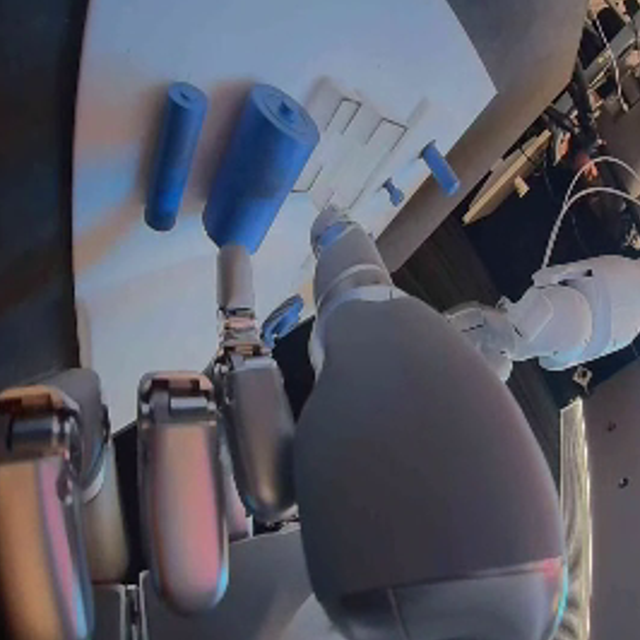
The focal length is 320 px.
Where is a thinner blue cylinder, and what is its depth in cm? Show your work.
Location: (176, 152)
Opposite edges: (157, 230), (190, 84)
Span in the image = √((190 - 157)² + (230 - 84)²) = 150 px
Actual span ≈ 4.8 cm
Depth = focal length · actual span / span in the image = 320 · 4.8 / 150 = 10.2 cm
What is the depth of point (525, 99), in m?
0.38
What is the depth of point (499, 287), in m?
2.26
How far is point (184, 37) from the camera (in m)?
0.08
